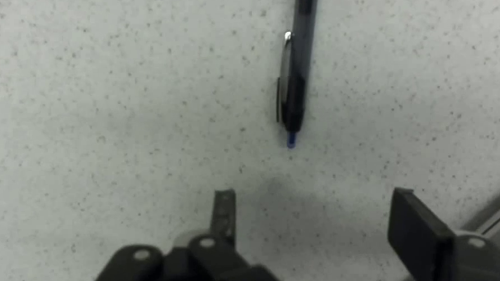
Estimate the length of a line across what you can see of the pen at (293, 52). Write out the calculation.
Physical size ≈ 1.4 cm
Opposite edges: (282, 51), (311, 55)
Size in pixels = √((311 − 282)² + (55 − 51)²) = 29 px
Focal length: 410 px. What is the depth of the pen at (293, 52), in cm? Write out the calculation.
Distance from the camera = focal length × physical size / size in pixels = 410 × 1.4 / 29 = 19.8 cm
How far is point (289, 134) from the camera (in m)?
0.217
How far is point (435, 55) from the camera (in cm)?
20.0
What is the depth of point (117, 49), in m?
0.208
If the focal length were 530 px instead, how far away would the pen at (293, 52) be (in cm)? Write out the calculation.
Distance from the camera = focal length × physical size / size in pixels = 530 × 1.4 / 29 = 25.6 cm
